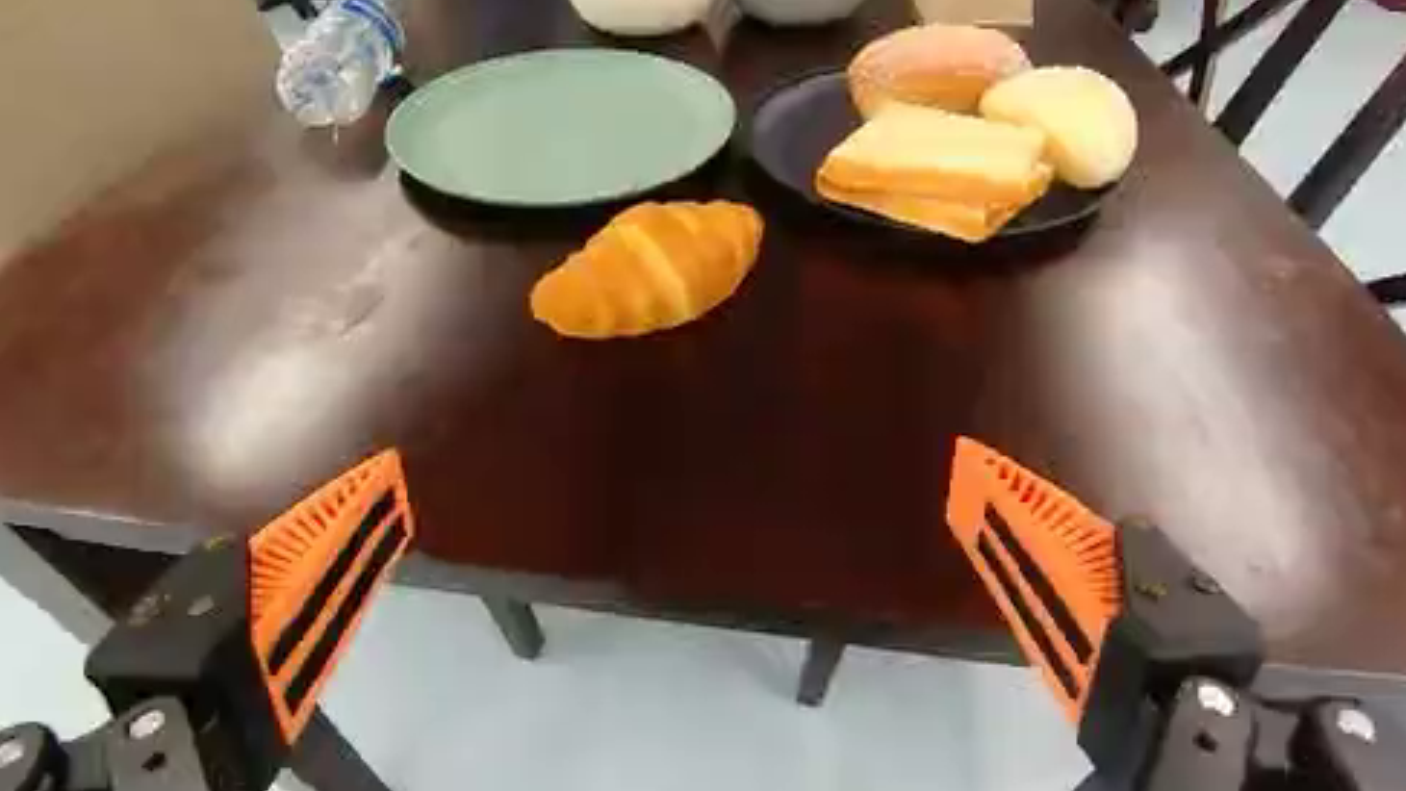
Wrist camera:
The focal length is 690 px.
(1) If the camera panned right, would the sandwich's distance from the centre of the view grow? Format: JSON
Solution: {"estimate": "no"}
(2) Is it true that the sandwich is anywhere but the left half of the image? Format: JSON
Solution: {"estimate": "yes"}
